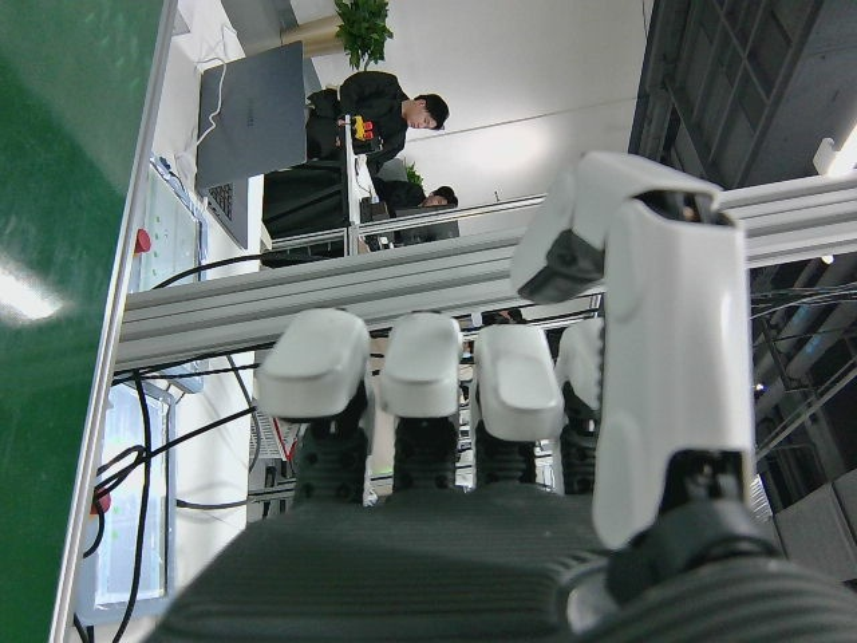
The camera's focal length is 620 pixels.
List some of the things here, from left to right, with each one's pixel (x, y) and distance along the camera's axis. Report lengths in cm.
white cable: [185, 164]; 114.5 cm
gray laptop: [260, 129]; 120.2 cm

